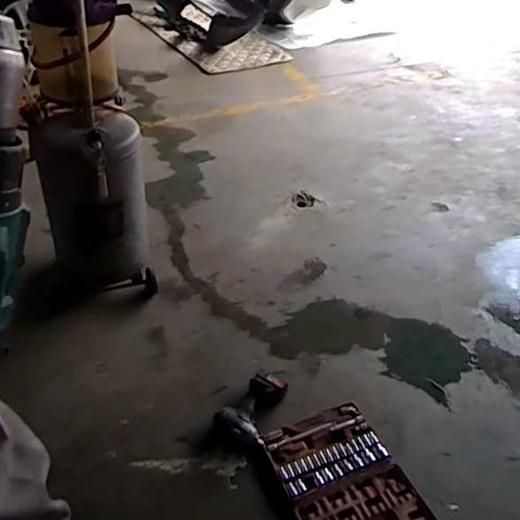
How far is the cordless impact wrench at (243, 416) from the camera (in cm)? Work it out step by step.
Opposite edges: (226, 441), (287, 382)
True size parallel to the image plane ≈ 28.5 cm
Size in the image = √((287 - 226)² + (441 - 382)²) = 85 px
Focal length ≈ 510 px
Distance from the camera = focal length · true size / size in the image = 510 · 28.5 / 85 = 171.0 cm
